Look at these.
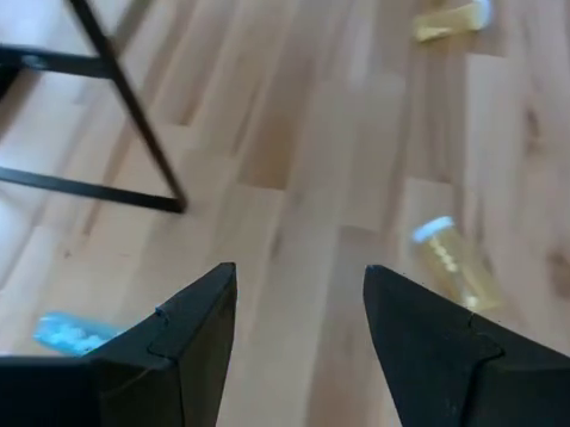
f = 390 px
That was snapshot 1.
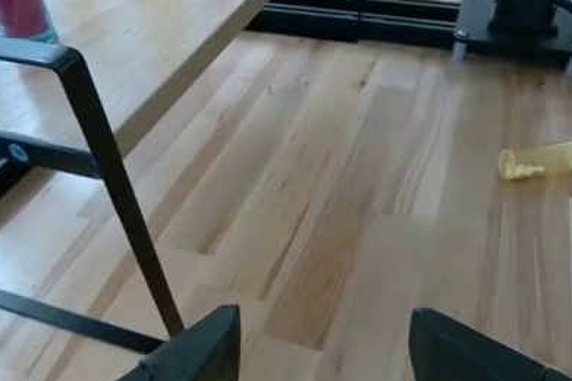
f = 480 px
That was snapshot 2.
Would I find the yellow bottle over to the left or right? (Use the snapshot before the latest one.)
Right
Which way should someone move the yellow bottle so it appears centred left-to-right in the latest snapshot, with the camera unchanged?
Left
